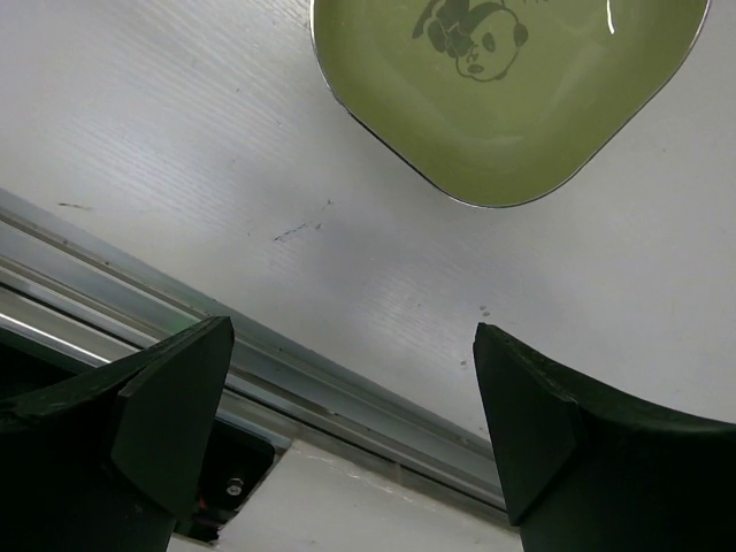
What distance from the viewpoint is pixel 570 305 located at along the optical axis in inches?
11.09

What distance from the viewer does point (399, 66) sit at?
0.709 ft

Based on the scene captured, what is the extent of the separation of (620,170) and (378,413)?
0.21 m

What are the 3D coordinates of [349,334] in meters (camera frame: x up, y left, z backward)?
(-0.034, 0.012, -0.285)

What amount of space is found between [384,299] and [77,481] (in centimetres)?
21.1

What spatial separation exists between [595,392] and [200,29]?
8.64 inches

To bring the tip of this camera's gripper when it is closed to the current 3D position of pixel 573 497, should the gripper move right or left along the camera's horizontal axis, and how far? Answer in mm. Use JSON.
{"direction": "right", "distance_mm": 41}

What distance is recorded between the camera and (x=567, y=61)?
0.22m

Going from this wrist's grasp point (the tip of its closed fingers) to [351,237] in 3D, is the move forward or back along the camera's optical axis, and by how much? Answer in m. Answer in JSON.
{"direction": "forward", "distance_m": 0.106}

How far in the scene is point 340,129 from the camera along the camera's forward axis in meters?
0.23

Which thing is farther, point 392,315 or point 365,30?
point 392,315

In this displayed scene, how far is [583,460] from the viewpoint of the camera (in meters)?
0.07

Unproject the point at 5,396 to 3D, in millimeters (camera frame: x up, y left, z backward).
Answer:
(-71, 224, -275)

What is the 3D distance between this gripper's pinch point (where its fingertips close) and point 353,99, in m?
0.12

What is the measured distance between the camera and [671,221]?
26.0 cm

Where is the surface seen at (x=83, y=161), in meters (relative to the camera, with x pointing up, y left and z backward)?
(0.061, 0.147, -0.231)

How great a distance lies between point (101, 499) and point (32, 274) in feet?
0.78

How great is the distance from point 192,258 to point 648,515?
0.804 ft

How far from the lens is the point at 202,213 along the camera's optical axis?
0.807ft

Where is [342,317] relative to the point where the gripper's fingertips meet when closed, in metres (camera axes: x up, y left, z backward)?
(-0.007, 0.010, -0.130)

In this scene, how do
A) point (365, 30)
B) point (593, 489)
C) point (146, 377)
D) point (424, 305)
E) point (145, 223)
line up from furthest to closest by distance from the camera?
point (424, 305), point (145, 223), point (365, 30), point (146, 377), point (593, 489)

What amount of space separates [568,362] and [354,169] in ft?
0.63

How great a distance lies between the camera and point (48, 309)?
0.887 ft

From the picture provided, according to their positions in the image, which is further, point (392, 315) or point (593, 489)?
point (392, 315)

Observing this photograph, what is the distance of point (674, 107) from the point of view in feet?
0.76

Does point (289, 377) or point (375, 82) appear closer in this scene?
point (375, 82)

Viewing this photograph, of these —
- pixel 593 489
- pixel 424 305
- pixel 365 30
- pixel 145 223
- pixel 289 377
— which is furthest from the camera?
pixel 289 377
